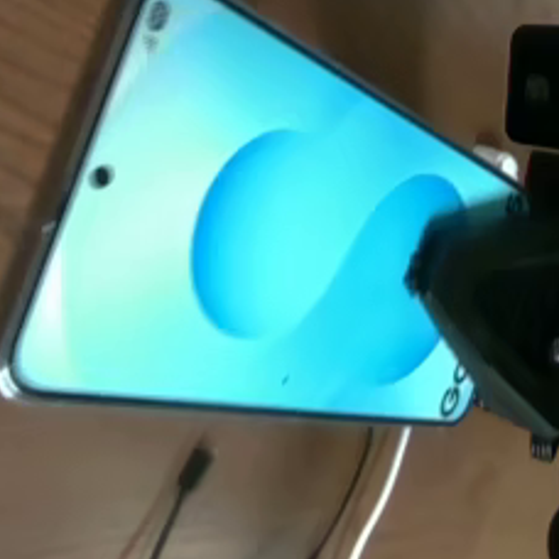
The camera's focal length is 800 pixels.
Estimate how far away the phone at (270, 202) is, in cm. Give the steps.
Actual size: about 6.7 cm
Opposite edges: (223, 407), (306, 49)
Size in pixels = sqrt((306 - 223)^2 + (407 - 49)^2) = 367 px
Depth = focal length * actual size / size in pixels = 800 * 6.7 / 367 = 14.6 cm
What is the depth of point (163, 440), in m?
0.426
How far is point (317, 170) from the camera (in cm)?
15.1
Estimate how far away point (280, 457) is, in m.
0.540
